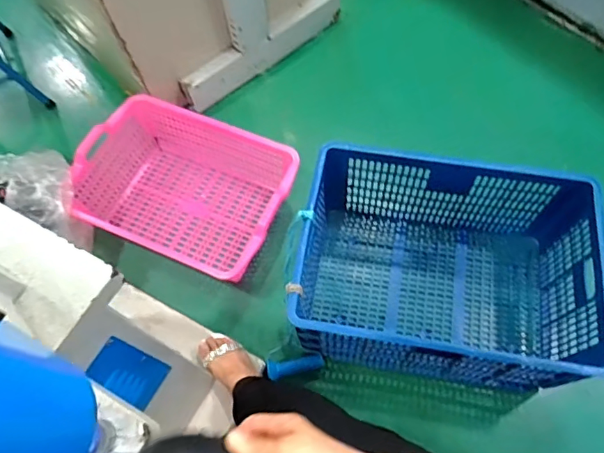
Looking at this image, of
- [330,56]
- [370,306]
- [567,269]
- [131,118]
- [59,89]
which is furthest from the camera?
[330,56]

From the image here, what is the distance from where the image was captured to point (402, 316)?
1147 mm

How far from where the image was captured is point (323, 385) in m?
1.079

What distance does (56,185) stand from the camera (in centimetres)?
112.1

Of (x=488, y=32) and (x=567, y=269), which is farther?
(x=488, y=32)

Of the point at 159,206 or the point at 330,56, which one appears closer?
the point at 159,206

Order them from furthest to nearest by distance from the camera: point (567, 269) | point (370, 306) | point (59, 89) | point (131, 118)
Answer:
1. point (59, 89)
2. point (131, 118)
3. point (370, 306)
4. point (567, 269)

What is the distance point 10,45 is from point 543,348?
173.8cm

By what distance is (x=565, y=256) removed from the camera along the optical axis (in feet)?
3.335

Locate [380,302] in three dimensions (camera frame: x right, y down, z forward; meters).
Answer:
(0.190, 0.183, 1.161)

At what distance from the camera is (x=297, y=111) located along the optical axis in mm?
1650

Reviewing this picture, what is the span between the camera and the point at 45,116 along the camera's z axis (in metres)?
1.445

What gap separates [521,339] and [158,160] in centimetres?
103.5

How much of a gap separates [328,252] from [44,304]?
0.761 meters

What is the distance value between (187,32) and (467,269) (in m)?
0.951

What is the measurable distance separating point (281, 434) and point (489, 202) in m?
0.829

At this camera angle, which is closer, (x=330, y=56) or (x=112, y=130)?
(x=112, y=130)

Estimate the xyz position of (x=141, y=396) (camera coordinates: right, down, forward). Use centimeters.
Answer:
(-23.5, 24.9, 72.5)

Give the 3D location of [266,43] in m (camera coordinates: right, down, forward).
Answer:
(-0.099, -0.515, 1.374)

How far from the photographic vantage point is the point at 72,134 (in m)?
1.428

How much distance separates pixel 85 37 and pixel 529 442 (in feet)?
5.256

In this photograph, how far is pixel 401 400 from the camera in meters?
1.080

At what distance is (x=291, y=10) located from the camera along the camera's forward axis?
4.700 ft
